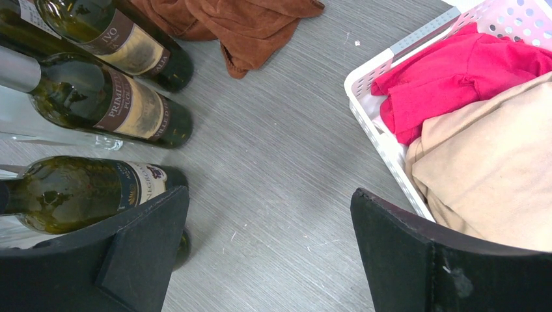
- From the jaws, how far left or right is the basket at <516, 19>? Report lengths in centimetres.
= right: 27
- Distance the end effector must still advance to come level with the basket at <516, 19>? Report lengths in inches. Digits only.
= 9
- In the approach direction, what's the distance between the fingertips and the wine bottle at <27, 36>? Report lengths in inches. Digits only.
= 9
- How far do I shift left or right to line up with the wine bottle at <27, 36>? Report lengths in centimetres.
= left: 27
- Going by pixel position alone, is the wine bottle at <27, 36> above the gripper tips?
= yes
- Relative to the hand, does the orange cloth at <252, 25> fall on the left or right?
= left
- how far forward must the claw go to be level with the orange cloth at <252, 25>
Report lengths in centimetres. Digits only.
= 33
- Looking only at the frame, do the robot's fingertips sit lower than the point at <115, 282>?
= no
